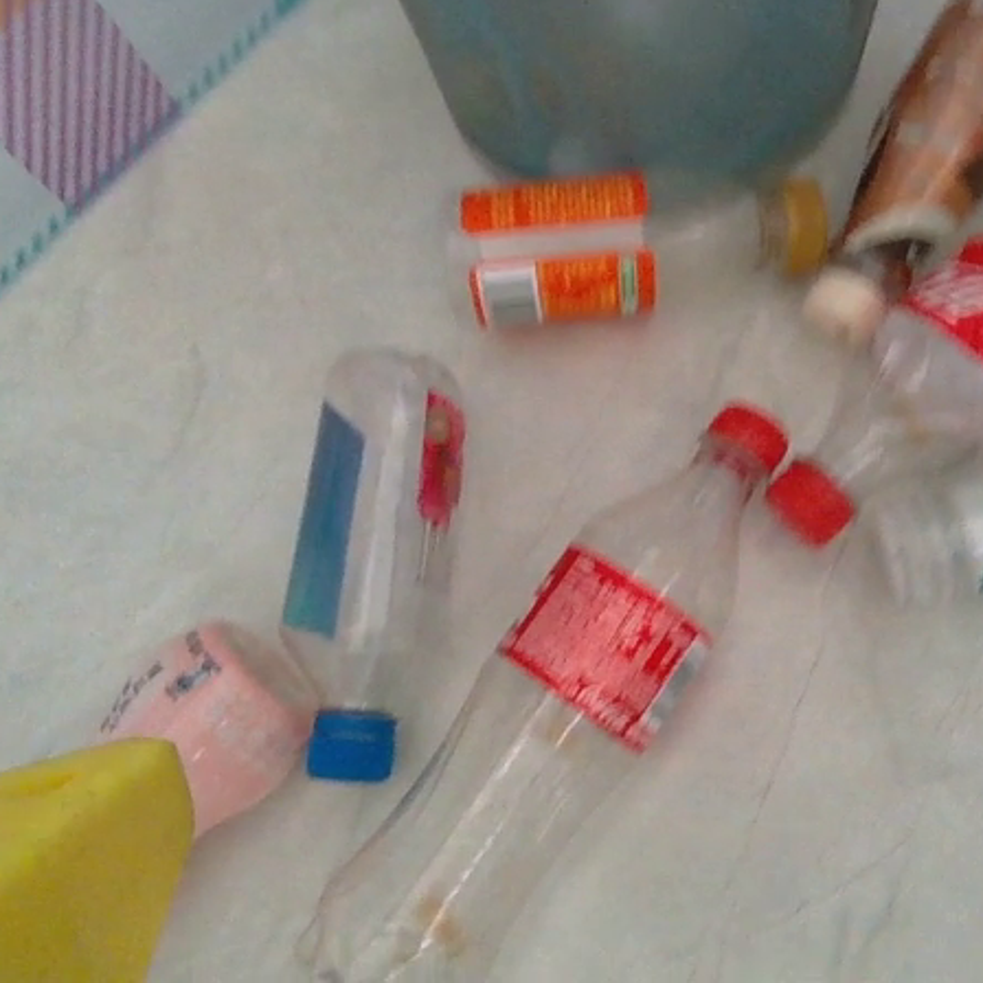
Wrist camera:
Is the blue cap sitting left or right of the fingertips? left
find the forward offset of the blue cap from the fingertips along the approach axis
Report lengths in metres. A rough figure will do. 0.16
